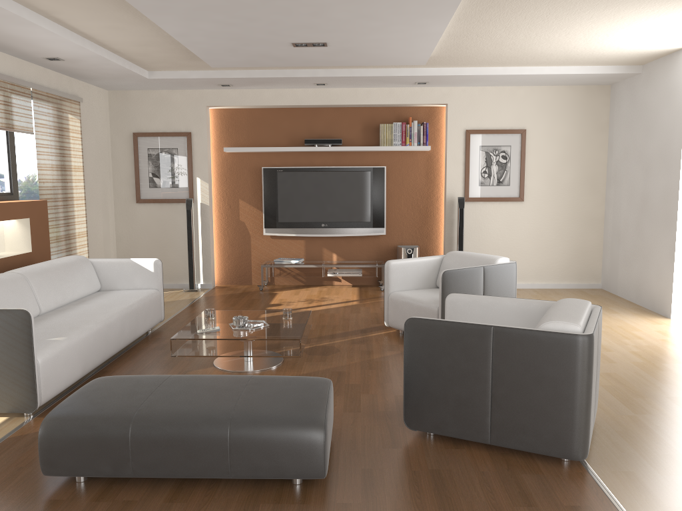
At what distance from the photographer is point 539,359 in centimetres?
279

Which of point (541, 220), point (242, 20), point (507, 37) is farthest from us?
point (541, 220)

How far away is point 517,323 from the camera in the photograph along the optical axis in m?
3.51

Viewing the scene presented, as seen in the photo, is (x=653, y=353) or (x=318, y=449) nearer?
(x=318, y=449)

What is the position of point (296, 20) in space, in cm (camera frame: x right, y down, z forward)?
(-32, -169, 424)

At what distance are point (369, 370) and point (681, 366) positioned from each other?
90.2 inches

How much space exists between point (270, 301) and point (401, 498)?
4387 millimetres

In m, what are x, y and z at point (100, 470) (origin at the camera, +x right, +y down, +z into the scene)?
(-1.06, 0.95, 2.60)

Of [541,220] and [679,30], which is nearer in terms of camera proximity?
[679,30]

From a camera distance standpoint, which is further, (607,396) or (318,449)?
(607,396)

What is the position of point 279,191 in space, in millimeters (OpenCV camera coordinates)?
(-796, -822, 7630)

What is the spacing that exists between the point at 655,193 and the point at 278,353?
4.41m

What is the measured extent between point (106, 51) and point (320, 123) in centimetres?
286

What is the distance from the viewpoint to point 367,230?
7.67 m

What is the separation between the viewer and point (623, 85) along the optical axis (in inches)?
270

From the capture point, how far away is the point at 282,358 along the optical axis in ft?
15.0

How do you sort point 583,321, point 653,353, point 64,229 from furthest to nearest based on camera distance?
point 64,229 > point 653,353 > point 583,321

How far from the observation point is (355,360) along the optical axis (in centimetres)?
453

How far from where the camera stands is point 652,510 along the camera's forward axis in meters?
2.45

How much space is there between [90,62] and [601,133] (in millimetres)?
5841

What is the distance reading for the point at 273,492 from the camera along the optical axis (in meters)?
2.60

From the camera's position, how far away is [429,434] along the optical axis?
319cm

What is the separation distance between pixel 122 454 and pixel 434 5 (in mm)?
3248
